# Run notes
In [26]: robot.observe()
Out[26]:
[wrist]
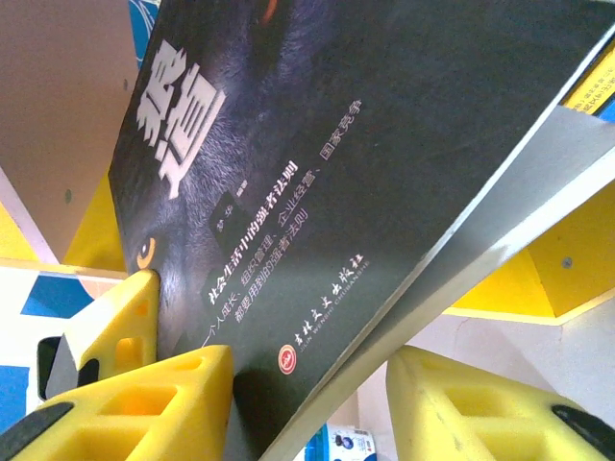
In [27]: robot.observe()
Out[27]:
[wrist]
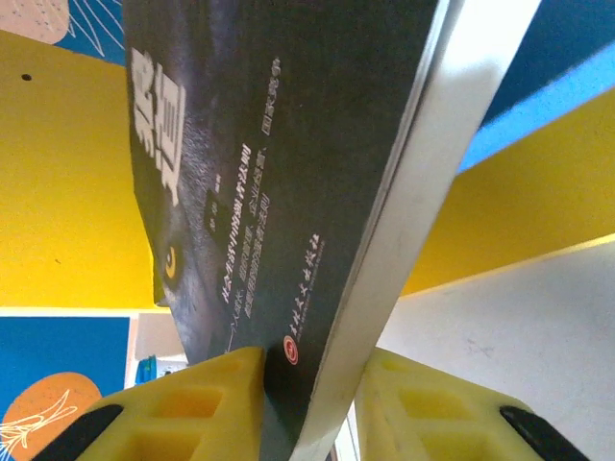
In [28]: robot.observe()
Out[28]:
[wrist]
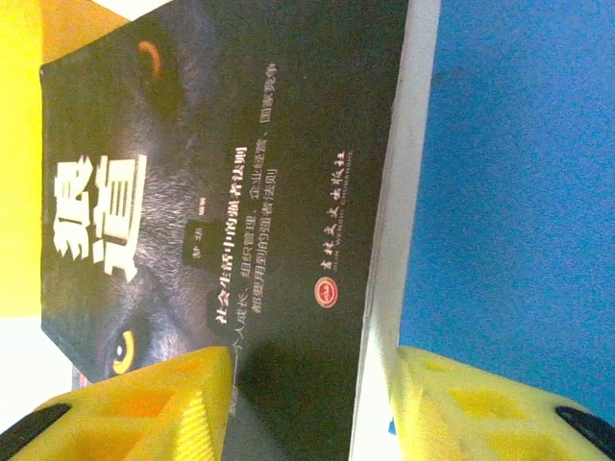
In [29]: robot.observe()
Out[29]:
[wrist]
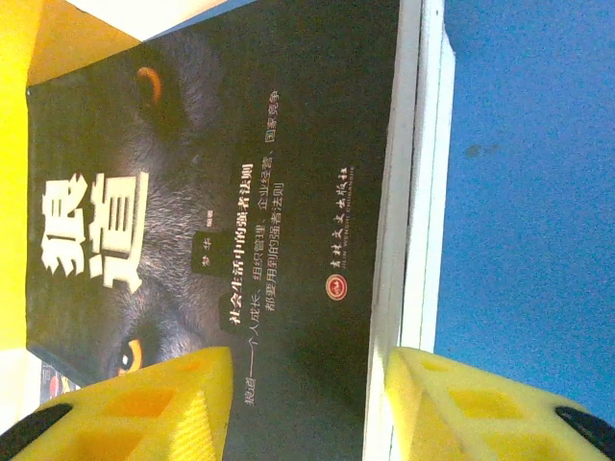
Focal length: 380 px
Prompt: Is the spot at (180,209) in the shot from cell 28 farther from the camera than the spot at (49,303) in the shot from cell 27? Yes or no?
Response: No.

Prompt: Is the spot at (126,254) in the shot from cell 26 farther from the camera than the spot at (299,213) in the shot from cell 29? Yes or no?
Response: Yes.

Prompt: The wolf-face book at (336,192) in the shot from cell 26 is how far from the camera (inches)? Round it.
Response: 3 inches.

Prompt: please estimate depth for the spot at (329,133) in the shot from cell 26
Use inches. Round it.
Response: 3 inches.

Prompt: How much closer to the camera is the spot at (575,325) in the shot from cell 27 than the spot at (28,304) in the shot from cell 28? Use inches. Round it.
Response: 1 inch.

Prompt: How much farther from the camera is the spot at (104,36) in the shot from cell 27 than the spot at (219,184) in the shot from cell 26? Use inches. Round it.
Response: 14 inches.

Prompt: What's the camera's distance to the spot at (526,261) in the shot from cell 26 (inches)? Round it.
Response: 14 inches.

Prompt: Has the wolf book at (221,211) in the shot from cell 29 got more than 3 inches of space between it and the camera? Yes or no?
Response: Yes.

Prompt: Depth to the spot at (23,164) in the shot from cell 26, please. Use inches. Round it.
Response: 8 inches.

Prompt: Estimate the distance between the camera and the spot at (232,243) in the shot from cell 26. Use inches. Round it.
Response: 4 inches.

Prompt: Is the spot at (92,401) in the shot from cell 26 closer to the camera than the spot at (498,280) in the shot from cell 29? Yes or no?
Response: Yes.

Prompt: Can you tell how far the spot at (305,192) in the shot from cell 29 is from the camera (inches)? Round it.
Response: 4 inches.

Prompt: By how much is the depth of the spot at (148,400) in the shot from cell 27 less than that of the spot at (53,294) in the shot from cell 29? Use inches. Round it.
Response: 5 inches.

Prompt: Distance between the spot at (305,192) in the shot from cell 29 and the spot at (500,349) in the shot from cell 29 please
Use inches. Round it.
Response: 3 inches.

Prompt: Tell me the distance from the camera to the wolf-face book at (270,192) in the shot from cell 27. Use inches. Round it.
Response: 3 inches.

